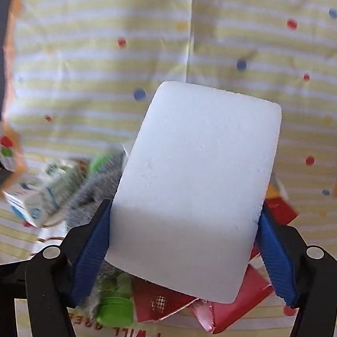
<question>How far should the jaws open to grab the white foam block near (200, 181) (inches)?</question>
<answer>2.6 inches.</answer>
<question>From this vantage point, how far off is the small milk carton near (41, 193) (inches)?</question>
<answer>10.6 inches.</answer>
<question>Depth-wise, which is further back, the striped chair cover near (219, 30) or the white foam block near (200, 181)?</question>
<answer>The striped chair cover.</answer>
